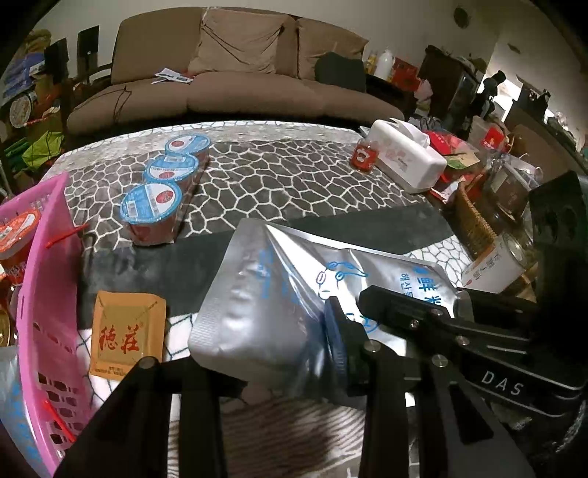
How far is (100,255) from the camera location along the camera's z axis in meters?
0.192

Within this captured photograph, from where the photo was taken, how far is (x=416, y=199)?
16.17 inches

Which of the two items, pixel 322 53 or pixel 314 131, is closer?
pixel 314 131

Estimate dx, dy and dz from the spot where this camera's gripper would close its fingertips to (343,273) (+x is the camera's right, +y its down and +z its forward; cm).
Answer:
(3.3, -1.7, 1.2)

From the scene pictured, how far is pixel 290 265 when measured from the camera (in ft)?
0.448

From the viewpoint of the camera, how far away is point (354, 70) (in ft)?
3.902

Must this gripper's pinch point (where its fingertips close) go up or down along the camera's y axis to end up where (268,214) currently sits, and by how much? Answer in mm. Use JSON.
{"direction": "up", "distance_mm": 75}

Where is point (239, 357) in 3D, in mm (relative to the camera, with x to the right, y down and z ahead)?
(-19, 39, 70)

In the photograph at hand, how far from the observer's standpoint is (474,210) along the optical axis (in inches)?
12.36

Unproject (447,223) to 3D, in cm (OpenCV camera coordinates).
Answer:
(31.9, -4.7, 38.9)

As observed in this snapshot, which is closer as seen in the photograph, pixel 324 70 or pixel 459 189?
pixel 459 189

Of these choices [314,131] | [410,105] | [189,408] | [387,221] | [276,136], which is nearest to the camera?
[189,408]

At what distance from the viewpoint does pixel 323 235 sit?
28.4 cm

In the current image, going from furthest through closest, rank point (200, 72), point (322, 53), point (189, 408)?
point (322, 53) > point (200, 72) > point (189, 408)

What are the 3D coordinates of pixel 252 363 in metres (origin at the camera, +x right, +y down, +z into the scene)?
(-0.014, 0.042, 0.073)

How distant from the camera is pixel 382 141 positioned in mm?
416

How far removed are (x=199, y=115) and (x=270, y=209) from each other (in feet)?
2.554

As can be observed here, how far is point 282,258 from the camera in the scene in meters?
0.136

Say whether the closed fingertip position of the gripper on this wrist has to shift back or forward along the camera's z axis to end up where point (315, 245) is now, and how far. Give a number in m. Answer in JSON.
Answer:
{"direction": "forward", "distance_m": 0.023}

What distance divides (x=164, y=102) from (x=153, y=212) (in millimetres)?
810

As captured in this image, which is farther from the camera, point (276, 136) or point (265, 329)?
point (276, 136)

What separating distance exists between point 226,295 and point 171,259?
6.16 inches

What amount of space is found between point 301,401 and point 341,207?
263 millimetres

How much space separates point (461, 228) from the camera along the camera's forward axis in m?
0.365

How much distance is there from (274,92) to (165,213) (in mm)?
915

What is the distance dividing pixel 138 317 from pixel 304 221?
222 millimetres

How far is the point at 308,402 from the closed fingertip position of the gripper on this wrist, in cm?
10.1
